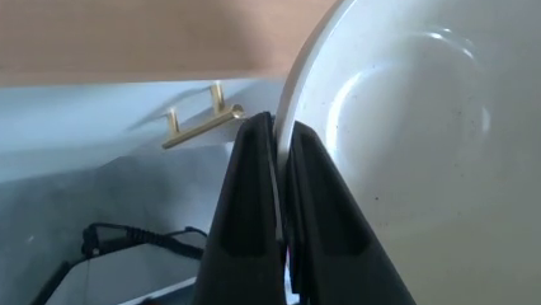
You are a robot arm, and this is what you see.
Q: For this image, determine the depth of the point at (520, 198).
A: roughly 16.7cm
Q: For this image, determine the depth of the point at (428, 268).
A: roughly 16.4cm
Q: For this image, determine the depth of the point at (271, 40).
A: roughly 23.4cm
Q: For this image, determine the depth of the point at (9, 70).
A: roughly 15.2cm
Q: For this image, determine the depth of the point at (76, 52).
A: roughly 16.8cm
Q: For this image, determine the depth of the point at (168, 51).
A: roughly 19.5cm
